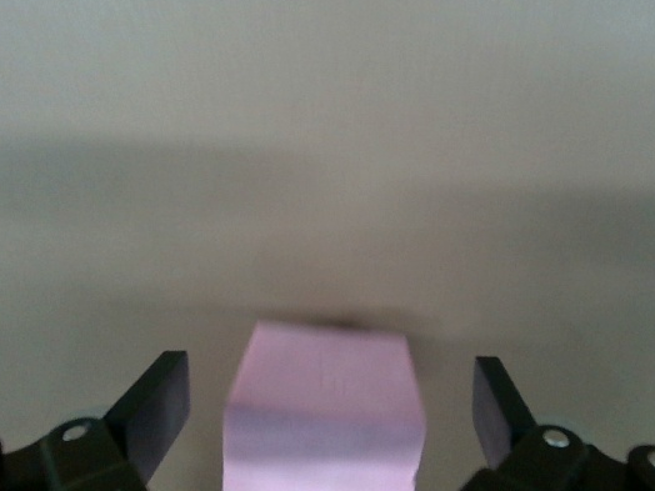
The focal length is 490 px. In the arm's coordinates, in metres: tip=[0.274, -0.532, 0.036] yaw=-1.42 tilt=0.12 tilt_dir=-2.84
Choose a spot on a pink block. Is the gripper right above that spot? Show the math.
Pink block: at (324, 410)
Spot straight below the gripper: (332, 379)
Offset right in the picture: about -0.001 m
Offset up in the picture: about -0.002 m
Picture right, in the arm's axes = (cos(yaw), sin(yaw)) = (cos(-1.42), sin(-1.42)) = (0.150, -0.989)
Picture up, in the arm's axes = (-sin(yaw), cos(yaw)) = (0.989, 0.150)
Move = offset right * picture right + offset up * picture up = -0.001 * (0.150, -0.989) + (-0.002) * (0.989, 0.150) = (-0.002, 0.001) m
Target = tip + move = (0.274, -0.532) + (-0.002, 0.001) = (0.272, -0.531) m
Length of the move = sqrt((-0.002)^2 + 0.001^2) = 0.002 m
Lined up (within 0.02 m)? 0.002 < 0.02, so yes
